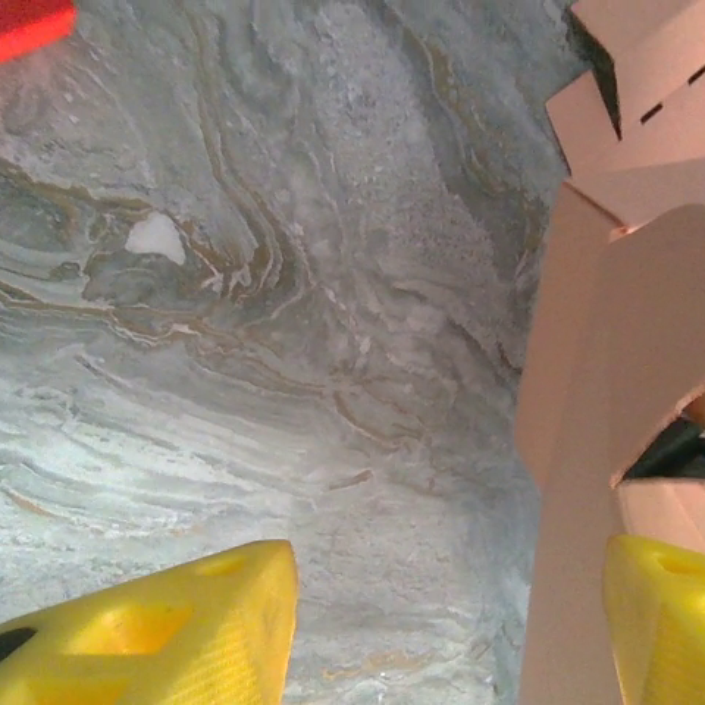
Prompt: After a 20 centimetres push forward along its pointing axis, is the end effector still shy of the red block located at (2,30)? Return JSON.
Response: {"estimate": false}

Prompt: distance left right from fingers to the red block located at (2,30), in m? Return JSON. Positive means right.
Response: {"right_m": -0.126}

